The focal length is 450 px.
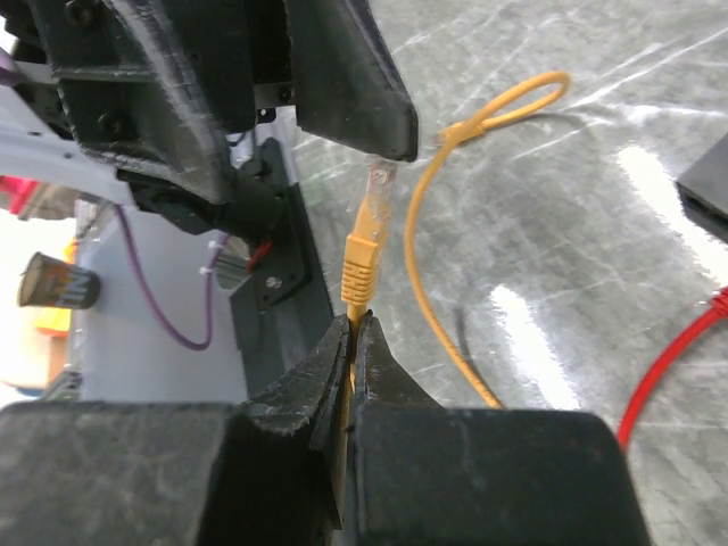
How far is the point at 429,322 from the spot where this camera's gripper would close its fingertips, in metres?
0.167

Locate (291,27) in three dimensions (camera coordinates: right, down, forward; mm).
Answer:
(-26, -79, 145)

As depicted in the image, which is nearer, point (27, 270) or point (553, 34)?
point (553, 34)

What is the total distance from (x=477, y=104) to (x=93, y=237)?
77.9 centimetres

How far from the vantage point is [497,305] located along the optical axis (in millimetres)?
293

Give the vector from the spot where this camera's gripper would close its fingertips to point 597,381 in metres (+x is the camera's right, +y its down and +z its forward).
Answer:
(0.129, 0.042, 0.094)

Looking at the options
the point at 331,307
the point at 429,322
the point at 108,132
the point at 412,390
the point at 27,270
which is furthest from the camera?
the point at 27,270

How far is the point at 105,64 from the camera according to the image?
0.131 metres

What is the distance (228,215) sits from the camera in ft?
1.347

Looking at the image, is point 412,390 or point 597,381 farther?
point 597,381

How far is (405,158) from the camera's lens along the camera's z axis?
117 mm

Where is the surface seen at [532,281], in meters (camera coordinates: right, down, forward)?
(0.101, 0.007, 0.282)

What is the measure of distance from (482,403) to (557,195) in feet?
0.462

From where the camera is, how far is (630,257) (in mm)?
249

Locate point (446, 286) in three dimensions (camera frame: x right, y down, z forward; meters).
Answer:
(0.053, 0.011, 0.321)

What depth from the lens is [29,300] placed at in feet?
2.150

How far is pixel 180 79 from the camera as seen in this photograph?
0.093m

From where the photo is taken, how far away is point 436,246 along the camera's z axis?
33.6cm

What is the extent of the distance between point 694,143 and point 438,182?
0.540 feet

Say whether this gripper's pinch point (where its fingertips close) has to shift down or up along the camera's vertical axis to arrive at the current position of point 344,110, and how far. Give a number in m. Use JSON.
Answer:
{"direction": "up", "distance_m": 0.066}

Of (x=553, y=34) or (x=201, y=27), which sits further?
(x=553, y=34)

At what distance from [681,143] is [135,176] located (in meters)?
0.366

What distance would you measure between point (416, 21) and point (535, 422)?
0.457 metres

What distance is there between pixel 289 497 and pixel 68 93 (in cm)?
13.5

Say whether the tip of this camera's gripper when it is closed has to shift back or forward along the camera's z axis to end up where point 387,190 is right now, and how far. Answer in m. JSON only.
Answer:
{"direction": "back", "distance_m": 0.027}

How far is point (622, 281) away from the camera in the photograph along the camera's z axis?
249 millimetres

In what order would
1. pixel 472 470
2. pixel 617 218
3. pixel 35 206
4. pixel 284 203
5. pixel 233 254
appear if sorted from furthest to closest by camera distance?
pixel 35 206 → pixel 233 254 → pixel 284 203 → pixel 617 218 → pixel 472 470
